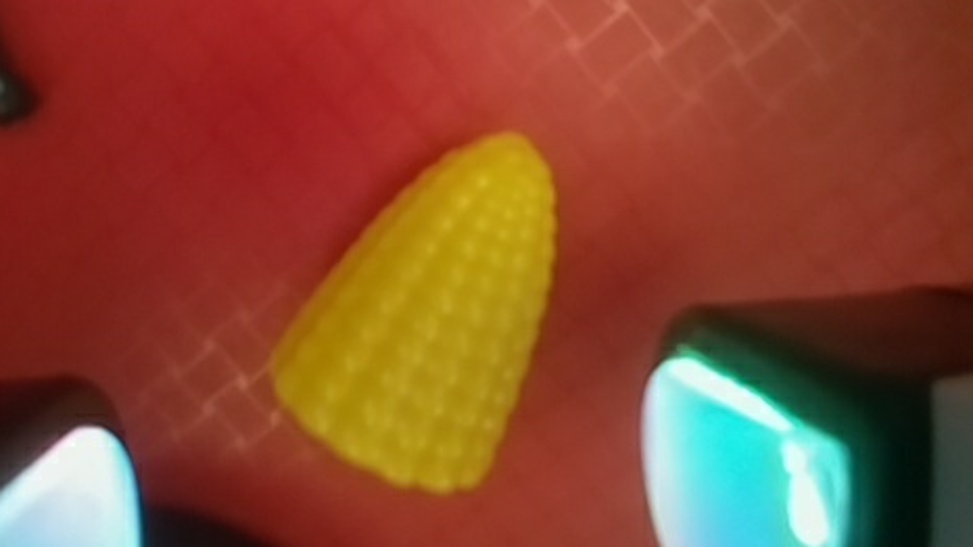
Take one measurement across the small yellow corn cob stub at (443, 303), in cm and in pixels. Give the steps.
True size ≈ 2.6 cm
Edges: (346, 255), (533, 348)
Size in pixels = √((533 - 346)² + (348 - 255)²) = 209 px
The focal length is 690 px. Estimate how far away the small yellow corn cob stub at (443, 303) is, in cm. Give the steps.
Distance from the camera = focal length · true size / size in pixels = 690 · 2.6 / 209 = 8.6 cm
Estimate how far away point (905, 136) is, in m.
0.096
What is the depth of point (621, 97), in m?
0.098
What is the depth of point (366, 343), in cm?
7.9
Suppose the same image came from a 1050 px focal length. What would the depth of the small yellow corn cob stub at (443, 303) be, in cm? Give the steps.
Distance from the camera = focal length · true size / size in pixels = 1050 · 2.6 / 209 = 13.1 cm
